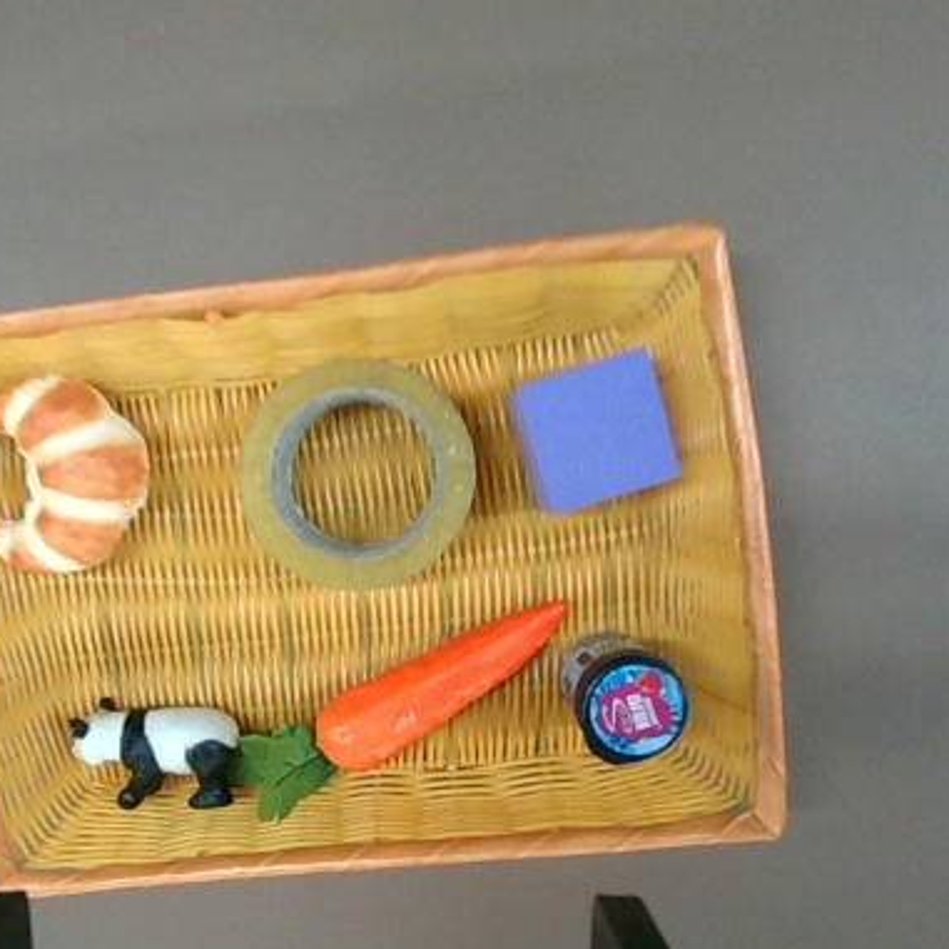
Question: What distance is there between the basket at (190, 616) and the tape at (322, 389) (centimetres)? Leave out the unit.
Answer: 14.7

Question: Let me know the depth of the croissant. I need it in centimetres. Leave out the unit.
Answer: 46.2

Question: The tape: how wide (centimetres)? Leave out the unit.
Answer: 11.1

